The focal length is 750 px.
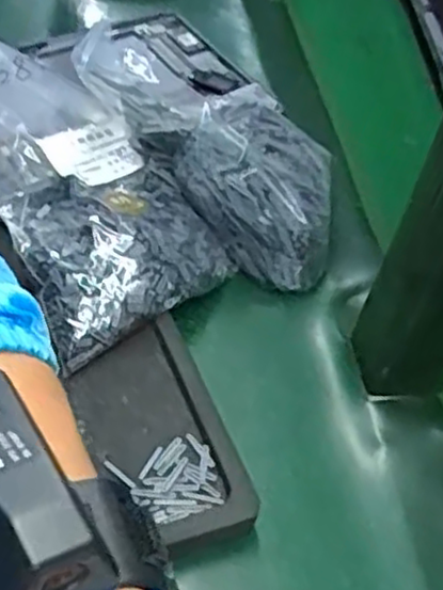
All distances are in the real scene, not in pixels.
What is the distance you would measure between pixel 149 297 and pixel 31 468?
0.229 metres

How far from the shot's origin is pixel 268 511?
1.176 feet

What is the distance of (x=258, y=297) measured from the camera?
459mm

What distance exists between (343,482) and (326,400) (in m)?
0.050

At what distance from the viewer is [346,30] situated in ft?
2.516

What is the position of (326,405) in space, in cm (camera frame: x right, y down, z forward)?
(5.5, 5.9, 40.6)

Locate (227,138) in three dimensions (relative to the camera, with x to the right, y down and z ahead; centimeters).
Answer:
(0.3, -8.9, 43.5)

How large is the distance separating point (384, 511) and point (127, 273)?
175 mm

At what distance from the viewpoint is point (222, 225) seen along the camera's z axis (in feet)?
1.467

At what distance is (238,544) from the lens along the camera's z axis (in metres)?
0.344

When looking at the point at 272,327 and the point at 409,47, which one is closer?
the point at 272,327

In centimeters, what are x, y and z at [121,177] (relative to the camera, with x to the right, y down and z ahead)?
(-6.0, -7.0, 44.8)

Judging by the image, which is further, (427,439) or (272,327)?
(272,327)

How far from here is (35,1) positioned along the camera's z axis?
74.2cm

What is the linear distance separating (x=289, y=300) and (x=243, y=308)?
0.092 ft

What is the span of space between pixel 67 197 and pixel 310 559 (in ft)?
0.758

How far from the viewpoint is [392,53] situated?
714mm

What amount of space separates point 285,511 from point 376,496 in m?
0.045

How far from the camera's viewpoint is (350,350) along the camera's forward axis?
430mm

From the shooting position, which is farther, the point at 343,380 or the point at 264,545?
the point at 343,380

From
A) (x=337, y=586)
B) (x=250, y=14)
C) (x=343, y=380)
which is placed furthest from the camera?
(x=250, y=14)

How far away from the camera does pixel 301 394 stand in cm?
41.3

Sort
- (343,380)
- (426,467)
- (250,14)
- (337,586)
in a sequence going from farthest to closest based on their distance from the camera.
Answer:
1. (250,14)
2. (343,380)
3. (426,467)
4. (337,586)
